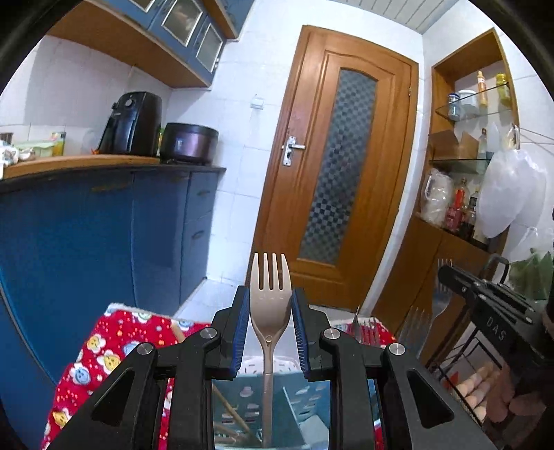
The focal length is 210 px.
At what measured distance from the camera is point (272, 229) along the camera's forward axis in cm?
131.4

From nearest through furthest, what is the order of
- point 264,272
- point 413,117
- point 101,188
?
point 264,272 < point 101,188 < point 413,117

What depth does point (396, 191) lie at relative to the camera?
118.0 centimetres

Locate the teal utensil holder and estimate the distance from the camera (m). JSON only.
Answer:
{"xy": [282, 414], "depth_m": 0.134}

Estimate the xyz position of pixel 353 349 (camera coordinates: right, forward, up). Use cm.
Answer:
(3.0, 6.8, -4.2)

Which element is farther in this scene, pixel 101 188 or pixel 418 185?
pixel 418 185

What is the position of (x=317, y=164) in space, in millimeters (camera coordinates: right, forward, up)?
(261, 1183, 427)

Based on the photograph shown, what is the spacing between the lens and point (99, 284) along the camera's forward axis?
44.5cm

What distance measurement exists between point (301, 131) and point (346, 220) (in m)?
0.603

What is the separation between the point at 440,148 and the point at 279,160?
3.201 feet

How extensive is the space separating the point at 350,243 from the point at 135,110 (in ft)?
4.447

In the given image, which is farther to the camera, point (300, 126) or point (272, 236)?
point (272, 236)

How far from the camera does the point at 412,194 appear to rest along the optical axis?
1.136 meters

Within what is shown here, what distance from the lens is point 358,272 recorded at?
1.350 metres

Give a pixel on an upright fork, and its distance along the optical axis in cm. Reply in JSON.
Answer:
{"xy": [269, 305], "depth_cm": 11.3}

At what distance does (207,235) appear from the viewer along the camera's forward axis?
1.320 meters

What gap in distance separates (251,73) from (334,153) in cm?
74.3

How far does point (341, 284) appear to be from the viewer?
138.5cm

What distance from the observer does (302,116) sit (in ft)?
3.623
